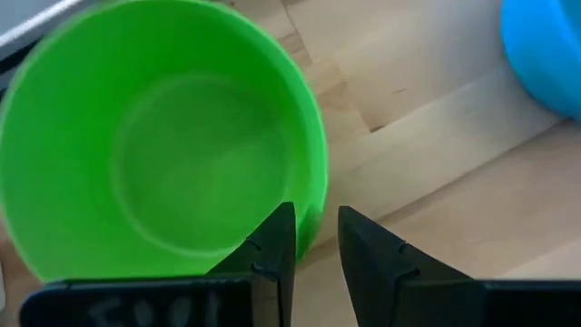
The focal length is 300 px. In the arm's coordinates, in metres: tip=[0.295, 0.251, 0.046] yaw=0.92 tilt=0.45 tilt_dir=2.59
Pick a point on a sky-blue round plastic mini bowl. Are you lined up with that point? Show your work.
Sky-blue round plastic mini bowl: at (541, 22)
Where the gripper would land: (320, 217)
Error right in the picture: about 0.076 m
Error up in the picture: about 0.067 m
Picture right, in the arm's axes = (cos(yaw), sin(yaw)) = (cos(0.92), sin(0.92)) = (0.606, 0.796)
Picture up, in the arm's axes = (-sin(yaw), cos(yaw)) = (-0.796, 0.606)
Move = error right * picture right + error up * picture up = 0.076 * (0.606, 0.796) + 0.067 * (-0.796, 0.606) = (-0.007, 0.101) m
New position = tip + move = (0.295, 0.251) + (-0.007, 0.101) = (0.288, 0.352) m
Length of the move = sqrt((-0.007)^2 + 0.101^2) = 0.101 m
Lined up (within 0.02 m)? 0.101 >= 0.02, so no
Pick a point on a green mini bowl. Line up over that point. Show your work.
Green mini bowl: at (162, 141)
Where the gripper would land: (320, 217)
Error right in the picture: about -0.076 m
Error up in the picture: about 0.035 m
Picture right, in the arm's axes = (cos(yaw), sin(yaw)) = (cos(0.92), sin(0.92)) = (0.606, 0.796)
Picture up, in the arm's axes = (-sin(yaw), cos(yaw)) = (-0.796, 0.606)
Move = error right * picture right + error up * picture up = -0.076 * (0.606, 0.796) + 0.035 * (-0.796, 0.606) = (-0.074, -0.039) m
New position = tip + move = (0.295, 0.251) + (-0.074, -0.039) = (0.221, 0.212) m
Length of the move = sqrt((-0.074)^2 + (-0.039)^2) = 0.084 m
Lined up to begin with (within 0.02 m)? 0.084 >= 0.02, so no
